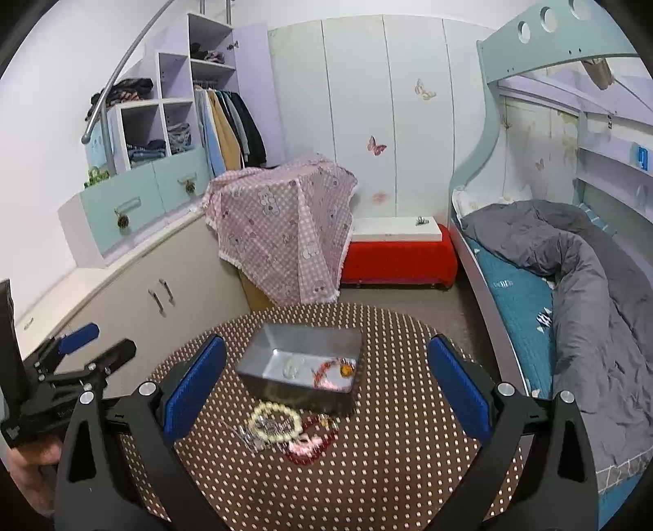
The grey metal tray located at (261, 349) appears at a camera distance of 0.33 m.
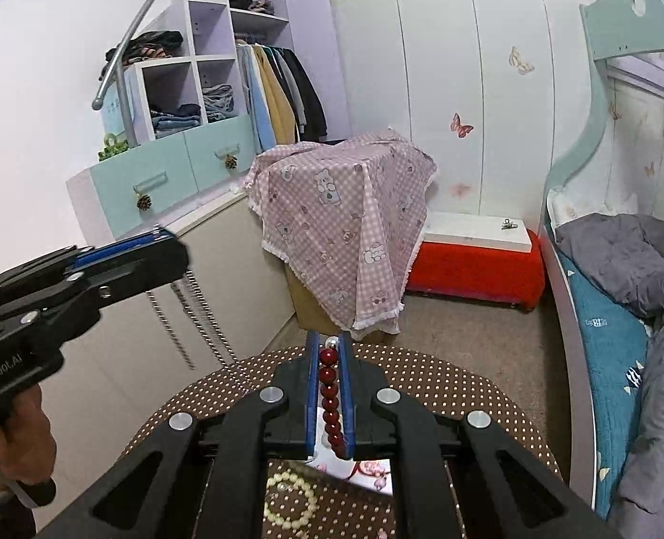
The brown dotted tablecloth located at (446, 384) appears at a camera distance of 0.34 m.
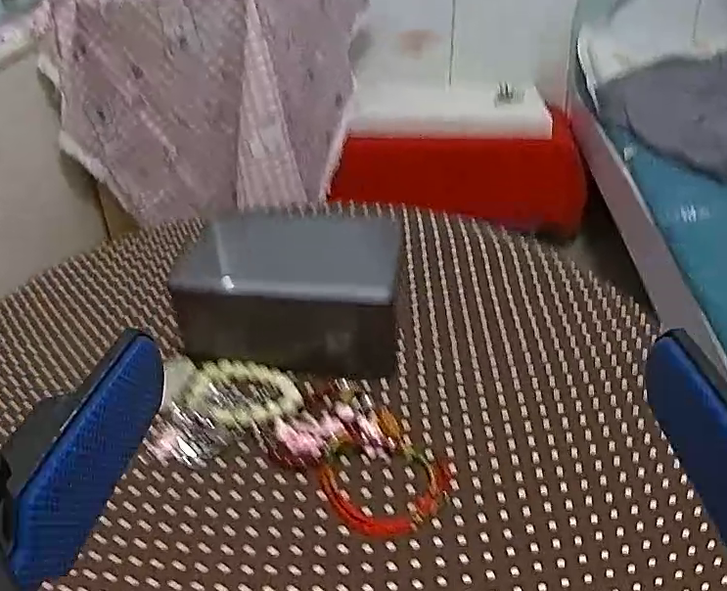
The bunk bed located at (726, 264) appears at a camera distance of 0.91 m.
